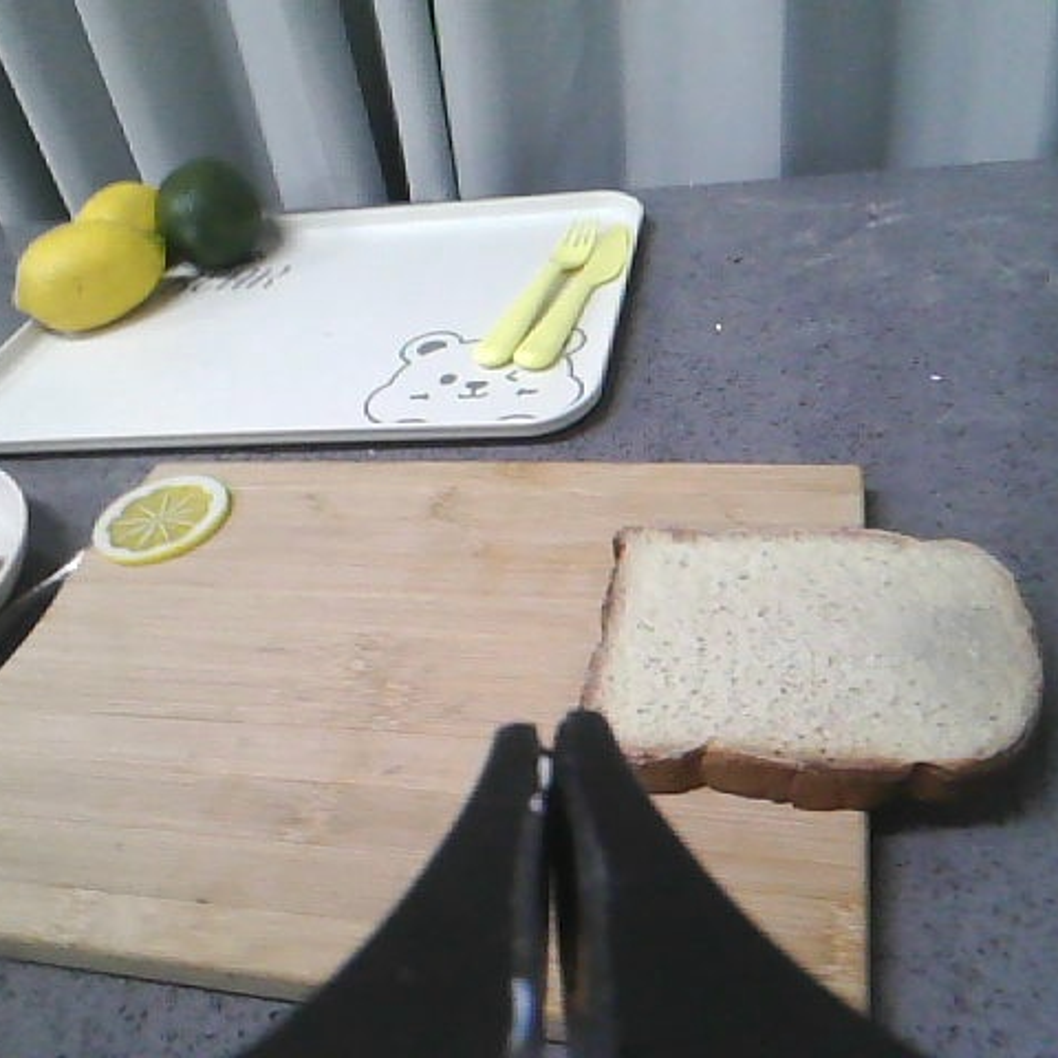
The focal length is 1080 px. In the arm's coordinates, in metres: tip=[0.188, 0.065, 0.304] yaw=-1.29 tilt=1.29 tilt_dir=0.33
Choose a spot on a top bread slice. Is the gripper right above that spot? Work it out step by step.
Top bread slice: at (836, 666)
Where the gripper would land: below the picture
Offset right in the picture ≈ 0.059 m
Offset up in the picture ≈ 0.165 m
Picture right, in the arm's axes = (cos(yaw), sin(yaw)) = (cos(-1.29), sin(-1.29)) = (0.277, -0.961)
Picture up, in the arm's axes = (-sin(yaw), cos(yaw)) = (0.961, 0.277)
Move = offset right * picture right + offset up * picture up = 0.059 * (0.277, -0.961) + 0.165 * (0.961, 0.277) = (0.175, -0.011) m
Goal = tip + move = (0.188, 0.065) + (0.175, -0.011) = (0.363, 0.054) m
Length of the move = sqrt(0.175^2 + (-0.011)^2) = 0.175 m
Lined up (within 0.02 m)? 0.175 >= 0.02, so no
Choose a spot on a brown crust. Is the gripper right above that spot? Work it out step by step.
Brown crust: at (865, 783)
Where the gripper would land: below the picture
Offset right in the picture ≈ 0.058 m
Offset up in the picture ≈ 0.126 m
Picture right, in the arm's axes = (cos(yaw), sin(yaw)) = (cos(-1.29), sin(-1.29)) = (0.277, -0.961)
Picture up, in the arm's axes = (-sin(yaw), cos(yaw)) = (0.961, 0.277)
Move = offset right * picture right + offset up * picture up = 0.058 * (0.277, -0.961) + 0.126 * (0.961, 0.277) = (0.137, -0.021) m
Goal = tip + move = (0.188, 0.065) + (0.137, -0.021) = (0.325, 0.044) m
Length of the move = sqrt(0.137^2 + (-0.021)^2) = 0.139 m
Lined up (within 0.02 m)? 0.139 >= 0.02, so no
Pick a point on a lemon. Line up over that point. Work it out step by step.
Lemon: at (168, 516)
Where the gripper would land: below the picture
Offset right in the picture ≈ -0.200 m
Offset up in the picture ≈ 0.304 m
Picture right, in the arm's axes = (cos(yaw), sin(yaw)) = (cos(-1.29), sin(-1.29)) = (0.277, -0.961)
Picture up, in the arm's axes = (-sin(yaw), cos(yaw)) = (0.961, 0.277)
Move = offset right * picture right + offset up * picture up = -0.200 * (0.277, -0.961) + 0.304 * (0.961, 0.277) = (0.237, 0.276) m
Goal = tip + move = (0.188, 0.065) + (0.237, 0.276) = (0.425, 0.341) m
Length of the move = sqrt(0.237^2 + 0.276^2) = 0.364 m
Lined up to begin with (within 0.02 m)? 0.364 >= 0.02, so no
